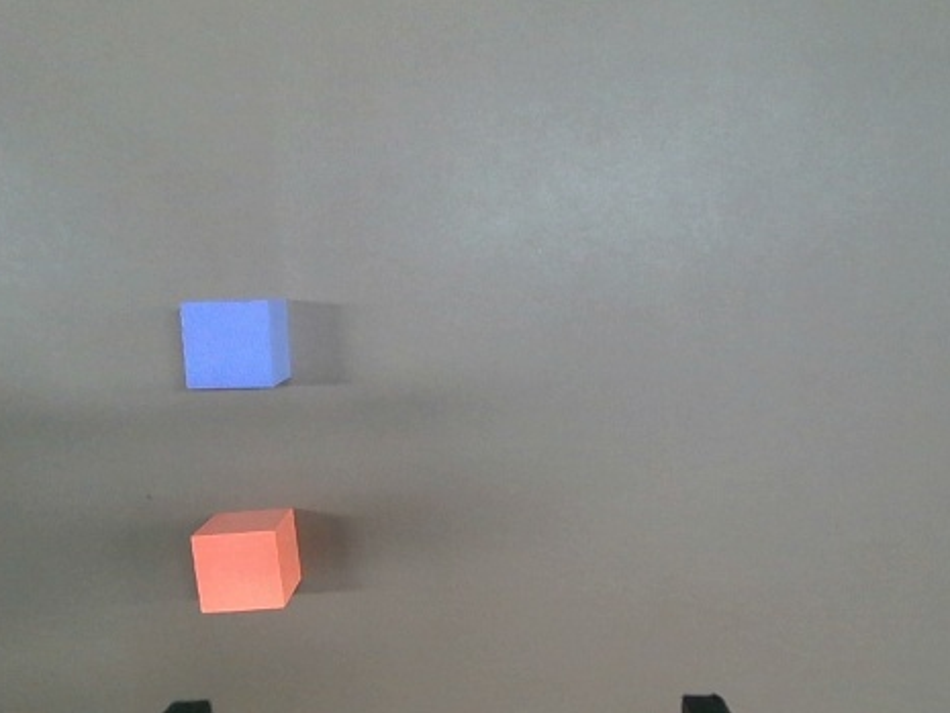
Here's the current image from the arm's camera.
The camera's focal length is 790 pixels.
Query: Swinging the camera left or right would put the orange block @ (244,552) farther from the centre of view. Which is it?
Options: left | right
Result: right
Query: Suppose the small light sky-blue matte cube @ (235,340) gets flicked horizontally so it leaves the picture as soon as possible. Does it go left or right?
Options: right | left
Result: left
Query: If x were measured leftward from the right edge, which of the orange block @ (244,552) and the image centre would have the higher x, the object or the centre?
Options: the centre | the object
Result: the object
